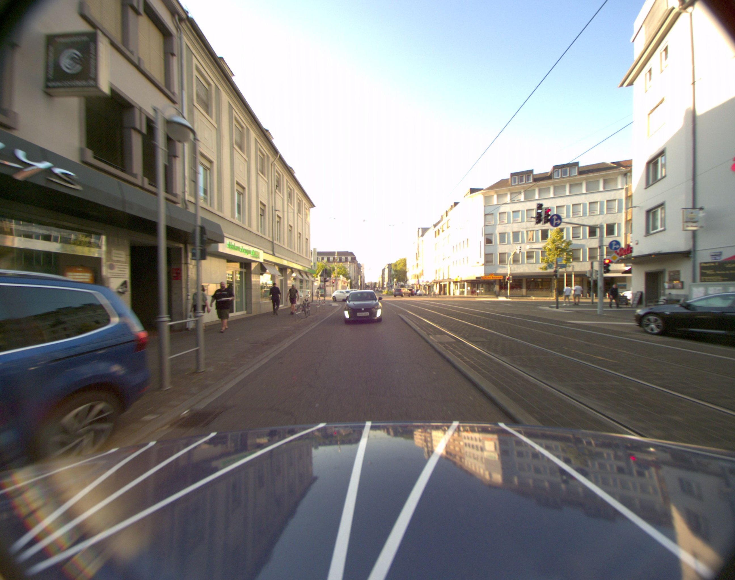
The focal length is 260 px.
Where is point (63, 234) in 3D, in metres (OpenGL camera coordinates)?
(-7.24, 1.38, -6.12)

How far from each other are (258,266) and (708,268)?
23.2 m

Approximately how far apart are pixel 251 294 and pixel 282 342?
752 cm

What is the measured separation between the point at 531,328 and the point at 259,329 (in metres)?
10.8

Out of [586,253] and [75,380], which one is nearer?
[75,380]

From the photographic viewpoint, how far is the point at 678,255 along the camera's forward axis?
13.8 m

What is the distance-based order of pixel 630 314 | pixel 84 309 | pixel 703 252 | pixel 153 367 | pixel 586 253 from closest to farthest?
pixel 84 309 < pixel 153 367 < pixel 703 252 < pixel 630 314 < pixel 586 253

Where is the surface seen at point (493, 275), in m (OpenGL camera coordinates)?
(18.37, 2.58, -38.03)

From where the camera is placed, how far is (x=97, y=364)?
2.47 metres

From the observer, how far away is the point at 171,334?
13.6 feet

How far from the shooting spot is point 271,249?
17.7 m

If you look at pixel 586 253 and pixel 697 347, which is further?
pixel 586 253

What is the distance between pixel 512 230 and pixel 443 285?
21.4 metres

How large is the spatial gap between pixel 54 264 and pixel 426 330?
990 centimetres

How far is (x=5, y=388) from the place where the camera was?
5.94 ft

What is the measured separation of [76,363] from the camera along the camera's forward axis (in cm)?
227

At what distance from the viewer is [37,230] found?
565 centimetres

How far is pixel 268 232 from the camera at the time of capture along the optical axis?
56.2 ft

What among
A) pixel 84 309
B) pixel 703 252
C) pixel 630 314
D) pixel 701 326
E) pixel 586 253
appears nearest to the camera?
pixel 84 309

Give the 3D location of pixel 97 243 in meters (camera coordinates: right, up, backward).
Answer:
(-6.64, 1.22, -6.32)

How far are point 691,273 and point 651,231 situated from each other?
484 centimetres

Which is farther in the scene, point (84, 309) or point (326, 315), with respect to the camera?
point (326, 315)

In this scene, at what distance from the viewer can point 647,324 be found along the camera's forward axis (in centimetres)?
819
